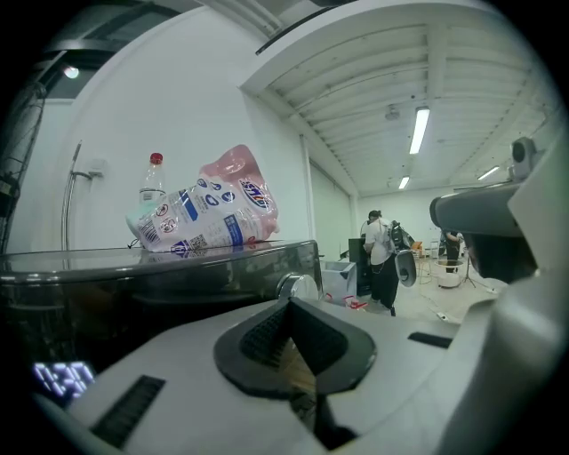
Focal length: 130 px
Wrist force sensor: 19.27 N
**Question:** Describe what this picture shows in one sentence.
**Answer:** A gripper's wide-angle view shows a pink and white plastic pouch and a red-capped bottle on a shiny dark surface, with people and equipment in a bright white room behind.

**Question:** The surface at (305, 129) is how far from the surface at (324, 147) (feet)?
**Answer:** I'd say 2.4ft.

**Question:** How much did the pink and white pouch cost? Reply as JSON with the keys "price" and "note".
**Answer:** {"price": null, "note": "The photo doesn't show what the pouch cost, so I can't tell."}

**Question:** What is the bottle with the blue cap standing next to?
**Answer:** The bottle's cap is red, not blue, and it stands next to a pink and white plastic pouch.

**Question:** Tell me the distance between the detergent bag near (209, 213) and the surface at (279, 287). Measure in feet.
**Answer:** Looks like 0.4ft.

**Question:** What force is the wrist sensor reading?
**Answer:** The wrist force sensor reads 19.27 N.

